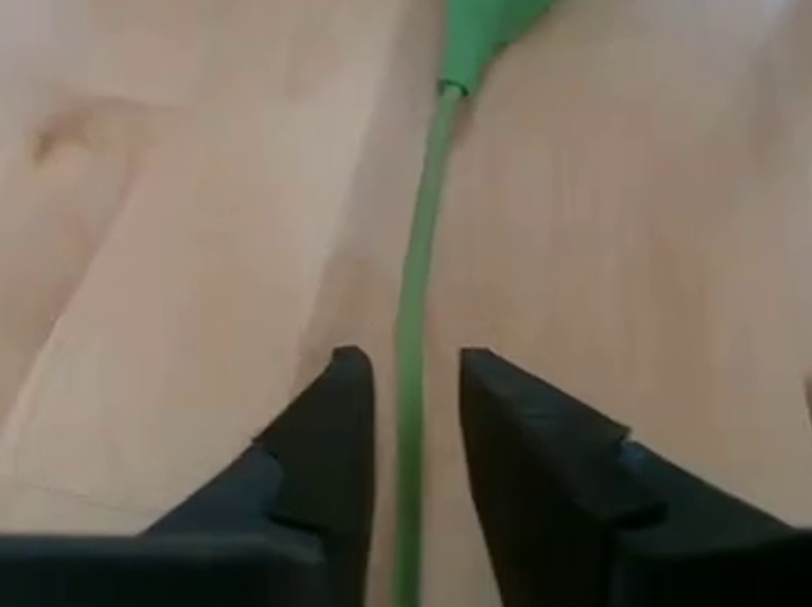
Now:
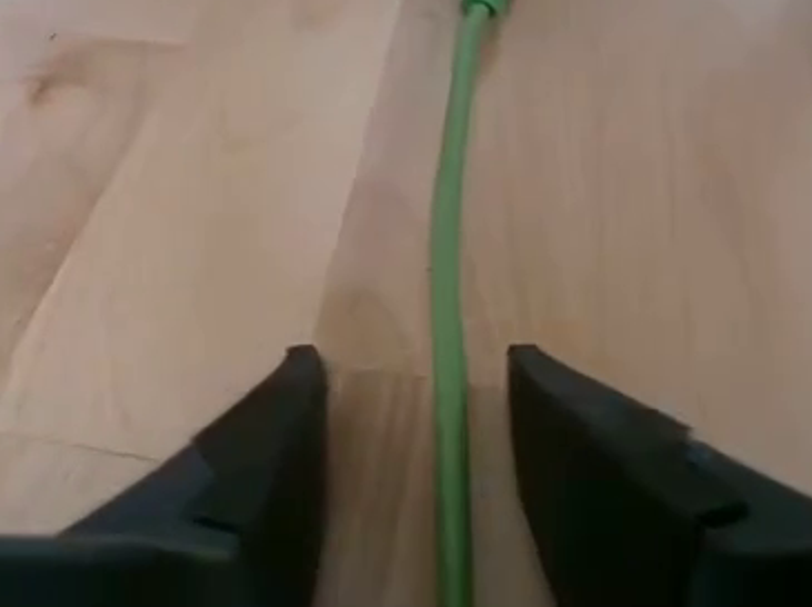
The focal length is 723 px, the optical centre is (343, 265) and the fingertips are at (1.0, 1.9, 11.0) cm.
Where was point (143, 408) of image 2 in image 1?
[132, 458]
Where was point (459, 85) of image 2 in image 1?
[432, 161]
